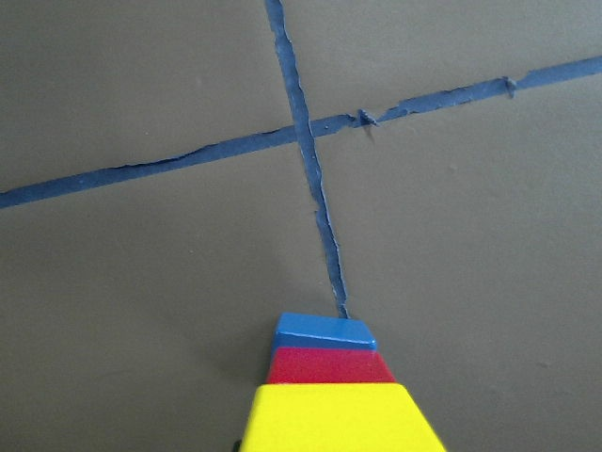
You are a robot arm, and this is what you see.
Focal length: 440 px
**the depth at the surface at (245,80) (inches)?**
10.2 inches.

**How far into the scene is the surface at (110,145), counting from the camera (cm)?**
25.9 centimetres.

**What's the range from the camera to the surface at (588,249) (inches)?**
10.2 inches.

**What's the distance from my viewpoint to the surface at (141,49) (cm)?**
26.0 centimetres.

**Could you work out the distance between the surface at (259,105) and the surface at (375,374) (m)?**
0.166 metres.

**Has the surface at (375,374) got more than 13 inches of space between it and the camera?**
No.

